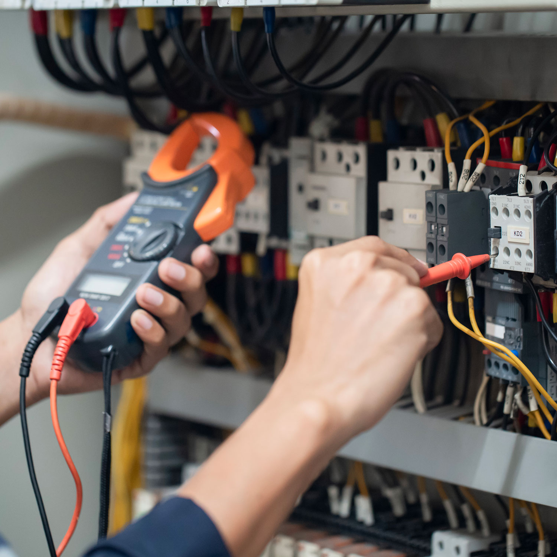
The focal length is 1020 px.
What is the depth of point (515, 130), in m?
0.768
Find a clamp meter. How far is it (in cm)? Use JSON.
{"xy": [161, 230], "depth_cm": 79.6}
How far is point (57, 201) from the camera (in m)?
1.033
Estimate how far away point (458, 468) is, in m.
0.799
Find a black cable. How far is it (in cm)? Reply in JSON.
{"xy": [105, 446], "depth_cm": 72.0}
